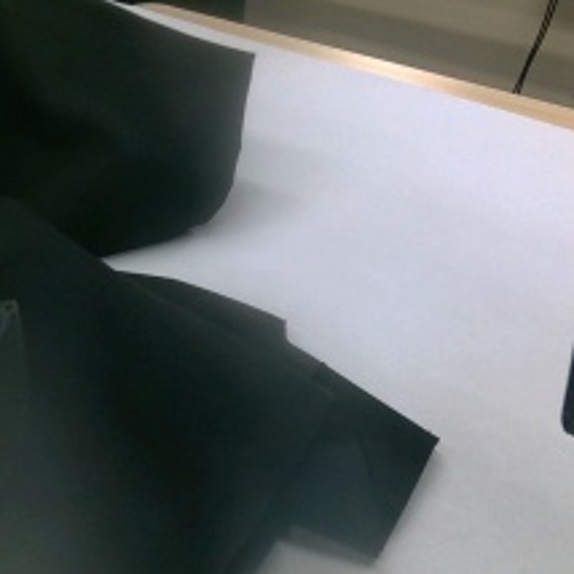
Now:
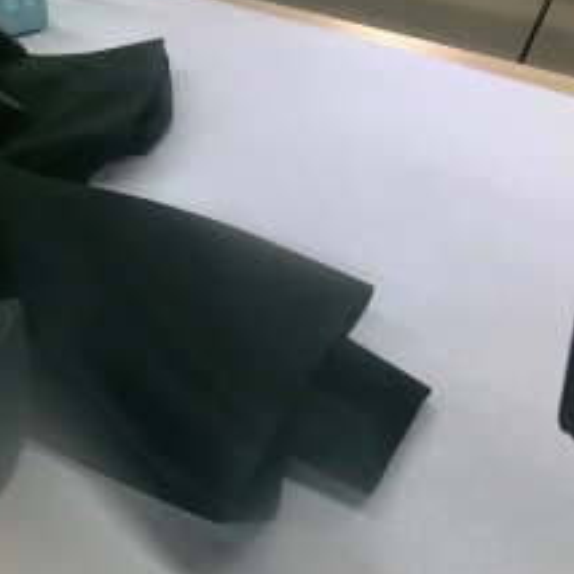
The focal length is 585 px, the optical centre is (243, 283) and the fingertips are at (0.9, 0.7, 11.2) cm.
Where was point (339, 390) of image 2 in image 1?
[341, 444]
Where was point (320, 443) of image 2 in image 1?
[323, 503]
